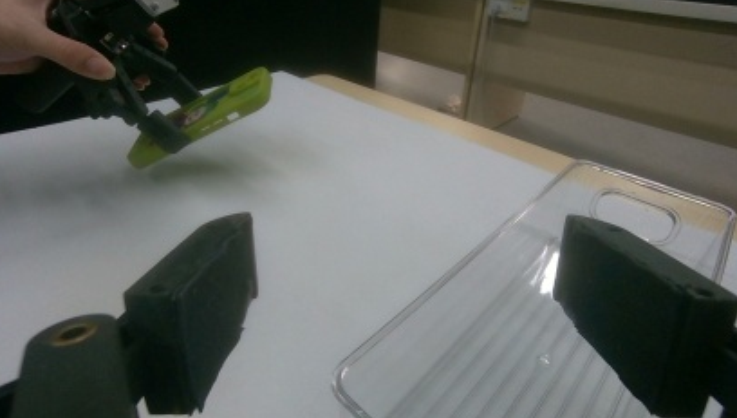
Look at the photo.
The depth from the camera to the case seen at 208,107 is 380 mm.
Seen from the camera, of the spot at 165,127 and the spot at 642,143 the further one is the spot at 642,143.
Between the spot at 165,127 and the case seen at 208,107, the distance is 52 mm.
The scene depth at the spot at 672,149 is 1968 mm.
